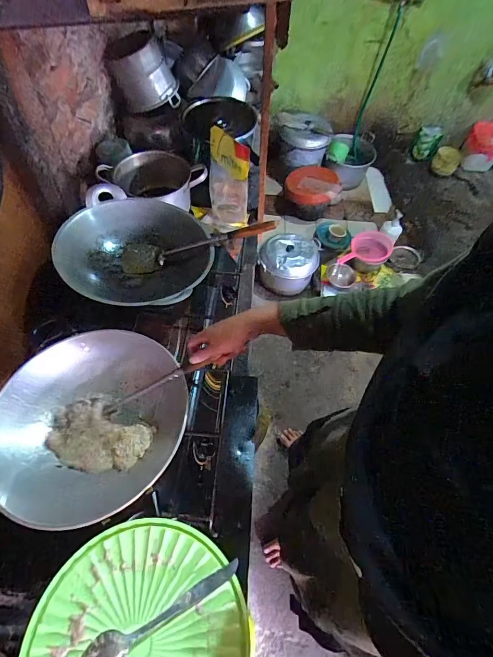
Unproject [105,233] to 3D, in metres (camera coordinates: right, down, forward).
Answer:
(-0.357, -0.243, 0.896)

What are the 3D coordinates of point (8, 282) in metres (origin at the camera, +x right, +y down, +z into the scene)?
(-0.531, -0.103, 0.787)

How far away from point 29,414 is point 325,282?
1.45 metres

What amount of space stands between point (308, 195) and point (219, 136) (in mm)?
1088

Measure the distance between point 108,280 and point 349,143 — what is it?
2107 millimetres

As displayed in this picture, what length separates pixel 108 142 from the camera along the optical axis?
1.22 metres

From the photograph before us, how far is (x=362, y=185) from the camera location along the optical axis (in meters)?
2.19

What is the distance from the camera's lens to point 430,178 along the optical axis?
88.34 inches

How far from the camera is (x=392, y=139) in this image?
2306mm

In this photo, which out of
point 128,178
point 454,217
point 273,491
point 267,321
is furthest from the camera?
point 454,217

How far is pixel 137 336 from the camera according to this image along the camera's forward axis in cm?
70.3

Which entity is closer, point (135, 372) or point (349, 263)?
point (135, 372)

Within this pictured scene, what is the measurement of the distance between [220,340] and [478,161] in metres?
2.35

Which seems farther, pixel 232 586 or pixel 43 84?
pixel 43 84

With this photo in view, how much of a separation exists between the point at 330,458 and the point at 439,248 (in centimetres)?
137.6

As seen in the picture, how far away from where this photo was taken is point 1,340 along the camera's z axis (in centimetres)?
76.4

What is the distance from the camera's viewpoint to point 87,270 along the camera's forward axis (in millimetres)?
813

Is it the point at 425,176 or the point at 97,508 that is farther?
the point at 425,176

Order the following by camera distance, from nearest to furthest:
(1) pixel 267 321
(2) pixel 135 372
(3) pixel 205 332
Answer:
(1) pixel 267 321
(3) pixel 205 332
(2) pixel 135 372

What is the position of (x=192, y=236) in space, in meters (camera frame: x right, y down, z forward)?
(-0.142, -0.244, 0.936)

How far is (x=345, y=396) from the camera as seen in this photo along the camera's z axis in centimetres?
152.8

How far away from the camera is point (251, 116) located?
136.3 cm

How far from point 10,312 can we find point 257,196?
858 mm
